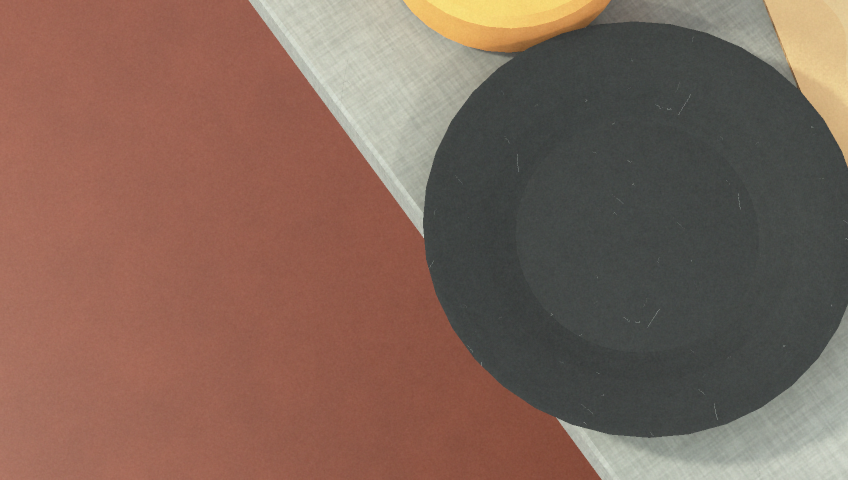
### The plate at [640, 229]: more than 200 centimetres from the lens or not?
No

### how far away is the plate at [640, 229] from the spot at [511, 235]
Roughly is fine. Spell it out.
Six centimetres

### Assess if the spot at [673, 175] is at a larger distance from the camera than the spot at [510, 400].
No

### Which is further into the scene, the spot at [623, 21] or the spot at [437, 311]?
The spot at [437, 311]

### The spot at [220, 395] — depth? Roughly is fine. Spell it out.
One hundred sixty-five centimetres

